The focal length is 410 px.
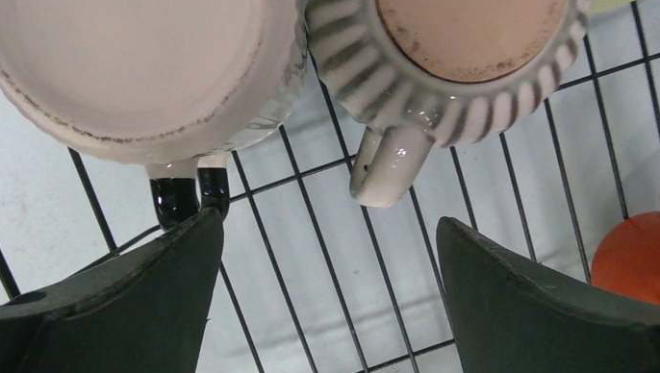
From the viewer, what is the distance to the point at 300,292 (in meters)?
0.242

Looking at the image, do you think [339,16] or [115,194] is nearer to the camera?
[339,16]

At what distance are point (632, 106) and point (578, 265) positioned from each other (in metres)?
0.097

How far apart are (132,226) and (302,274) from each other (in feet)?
0.328

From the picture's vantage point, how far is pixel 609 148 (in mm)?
217

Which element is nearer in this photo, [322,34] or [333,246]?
[322,34]

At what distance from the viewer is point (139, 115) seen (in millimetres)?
104

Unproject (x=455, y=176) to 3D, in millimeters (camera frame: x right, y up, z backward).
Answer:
(71, 6, -235)

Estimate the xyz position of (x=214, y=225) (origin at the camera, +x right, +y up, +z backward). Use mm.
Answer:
(-40, -13, -144)

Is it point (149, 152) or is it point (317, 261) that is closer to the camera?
point (149, 152)

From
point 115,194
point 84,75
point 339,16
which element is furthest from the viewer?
point 115,194

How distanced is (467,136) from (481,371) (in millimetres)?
76

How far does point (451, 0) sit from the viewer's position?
4.78 inches

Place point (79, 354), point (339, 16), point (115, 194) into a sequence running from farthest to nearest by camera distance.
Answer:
point (115, 194) > point (339, 16) > point (79, 354)

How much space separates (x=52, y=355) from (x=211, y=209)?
0.274 feet

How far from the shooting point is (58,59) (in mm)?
102

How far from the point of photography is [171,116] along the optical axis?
105 millimetres

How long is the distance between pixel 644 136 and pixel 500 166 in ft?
0.280

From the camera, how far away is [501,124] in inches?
5.59

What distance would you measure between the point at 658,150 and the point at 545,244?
0.276 ft

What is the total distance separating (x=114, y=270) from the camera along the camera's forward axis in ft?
0.307

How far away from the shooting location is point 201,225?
131 mm

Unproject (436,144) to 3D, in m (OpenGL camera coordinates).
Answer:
(0.038, 0.015, -0.148)
